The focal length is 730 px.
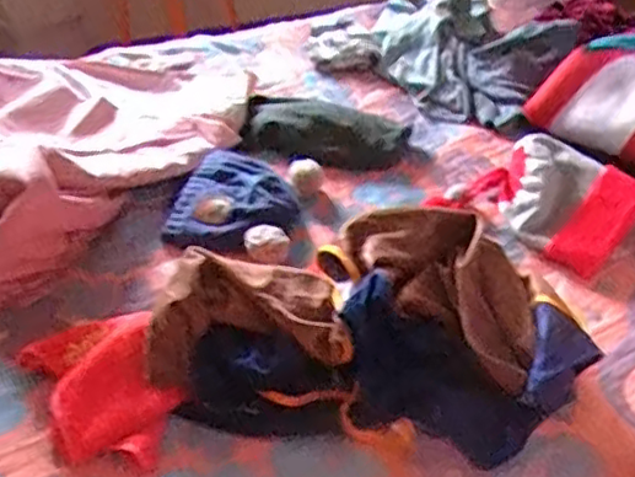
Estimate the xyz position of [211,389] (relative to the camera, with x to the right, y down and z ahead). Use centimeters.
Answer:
(-9.7, 13.9, 68.2)

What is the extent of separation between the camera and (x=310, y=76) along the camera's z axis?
3.882 ft

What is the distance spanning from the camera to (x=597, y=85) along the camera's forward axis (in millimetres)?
959

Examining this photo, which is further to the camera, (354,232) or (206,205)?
(206,205)

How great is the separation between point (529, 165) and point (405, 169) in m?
0.174

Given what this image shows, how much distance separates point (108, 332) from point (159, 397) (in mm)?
90

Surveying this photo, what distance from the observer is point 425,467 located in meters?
0.656

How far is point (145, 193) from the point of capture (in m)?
0.939

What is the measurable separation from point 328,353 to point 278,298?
0.231 ft

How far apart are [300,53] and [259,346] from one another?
2.357ft

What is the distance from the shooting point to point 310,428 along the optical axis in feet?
2.210

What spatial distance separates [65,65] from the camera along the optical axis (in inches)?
47.12

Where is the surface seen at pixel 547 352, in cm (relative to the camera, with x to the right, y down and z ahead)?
(20.9, 10.3, 65.9)

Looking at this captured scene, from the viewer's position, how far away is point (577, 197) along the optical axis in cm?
85.0

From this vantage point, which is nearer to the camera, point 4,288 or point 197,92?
point 4,288

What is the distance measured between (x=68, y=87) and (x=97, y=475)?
635 mm

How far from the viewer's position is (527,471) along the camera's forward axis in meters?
0.643

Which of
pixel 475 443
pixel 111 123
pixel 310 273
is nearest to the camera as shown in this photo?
pixel 475 443

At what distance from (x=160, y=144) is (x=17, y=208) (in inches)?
11.12

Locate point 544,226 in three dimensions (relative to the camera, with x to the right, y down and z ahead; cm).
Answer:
(27.0, -1.4, 85.9)

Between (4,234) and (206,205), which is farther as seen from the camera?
(206,205)

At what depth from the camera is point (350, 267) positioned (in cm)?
73.4

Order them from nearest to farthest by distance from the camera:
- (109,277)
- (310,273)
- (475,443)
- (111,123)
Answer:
(475,443), (310,273), (109,277), (111,123)
